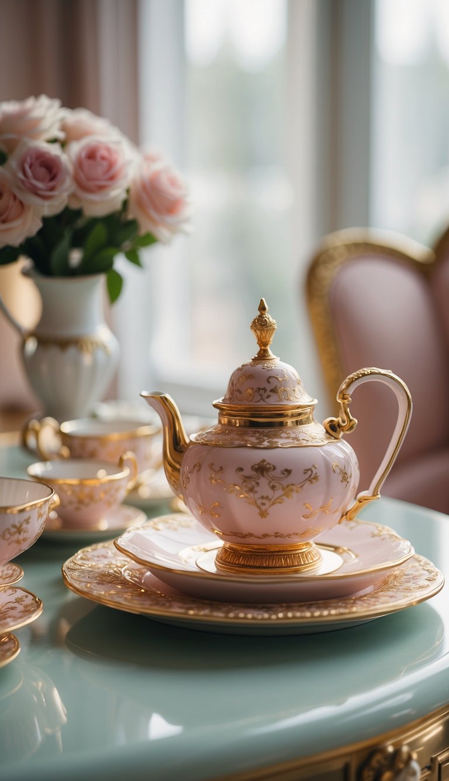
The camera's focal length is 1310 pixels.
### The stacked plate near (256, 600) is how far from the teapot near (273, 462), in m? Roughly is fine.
Roughly 0.10 m.

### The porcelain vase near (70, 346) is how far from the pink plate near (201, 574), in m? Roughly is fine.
Roughly 0.55 m.

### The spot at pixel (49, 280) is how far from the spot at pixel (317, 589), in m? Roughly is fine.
Roughly 0.60 m.

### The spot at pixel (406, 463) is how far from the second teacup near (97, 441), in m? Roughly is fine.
Roughly 0.76 m.

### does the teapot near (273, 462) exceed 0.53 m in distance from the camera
Yes.

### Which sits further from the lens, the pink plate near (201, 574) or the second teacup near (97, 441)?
The second teacup.

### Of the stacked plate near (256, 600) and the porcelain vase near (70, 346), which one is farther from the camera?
The porcelain vase.

